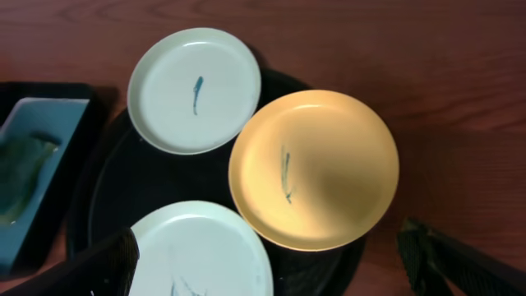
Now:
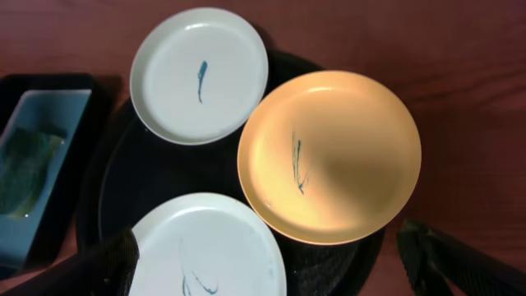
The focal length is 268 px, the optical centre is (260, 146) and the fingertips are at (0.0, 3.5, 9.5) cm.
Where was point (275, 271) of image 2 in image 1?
[263, 277]
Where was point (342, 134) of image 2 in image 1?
[328, 148]
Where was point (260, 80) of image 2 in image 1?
[252, 95]
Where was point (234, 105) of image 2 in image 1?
[227, 118]
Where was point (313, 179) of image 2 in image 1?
[300, 190]
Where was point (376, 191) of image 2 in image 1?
[357, 202]
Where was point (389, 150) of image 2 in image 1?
[371, 165]
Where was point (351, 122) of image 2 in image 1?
[336, 137]
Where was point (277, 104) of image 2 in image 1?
[268, 118]
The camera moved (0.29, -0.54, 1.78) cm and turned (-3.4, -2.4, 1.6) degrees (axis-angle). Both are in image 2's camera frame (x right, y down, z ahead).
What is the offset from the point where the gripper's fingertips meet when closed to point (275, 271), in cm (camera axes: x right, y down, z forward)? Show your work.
Same point in image 1: (263, 277)
Lens distortion: small
With the camera's turn undone = (263, 277) rotated by (3.4, 2.4, -1.6) degrees = (277, 258)
Disparity in y = 258 − 271 = -13 px
Pixels from centre = 258 − 146 = 112 px
Depth = (focal length × move down − pixels from centre × move ahead) ÷ disparity = (268 × (-0.54) − 112 × 1.78) ÷ (-13) = (-144.72 − 199.36) ÷ (-13) = -344.08 ÷ (-13) = 26.5 cm
Right of the camera = (x − centre x) × depth ÷ focal length = (275 − 260) × 26.5 ÷ 268 = 1.5 cm
Down from the camera = (y − centre y) × depth ÷ focal length = (271 − 146) × 26.5 ÷ 268 = 12.4 cm
From the fingertips = (right, down, depth) − fingertips = (1.5, 12.4, 26.5) − (0.0, 3.5, 9.5) = (1.5, 8.9, 17.0) cm
Between the fingers? no
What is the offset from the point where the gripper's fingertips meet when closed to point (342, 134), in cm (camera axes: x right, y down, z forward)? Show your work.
Same point in image 1: (328, 148)
Lens distortion: small
With the camera's turn undone = (328, 148) rotated by (3.4, 2.4, -1.6) degrees = (340, 130)
Disparity in y = 130 − 134 = -4 px, too small to triangulate
Depth ≈ 28.8 cm
Right of the camera = (x − centre x) × depth ÷ focal length = (342 − 260) × 28.8 ÷ 268 = 8.8 cm
Down from the camera = (y − centre y) × depth ÷ focal length = (134 − 146) × 28.8 ÷ 268 = -1.3 cm
From the fingertips = (right, down, depth) − fingertips = (8.8, -1.3, 28.8) − (0.0, 3.5, 9.5) = (8.8, -4.8, 19.3) cm
Between the fingers? no
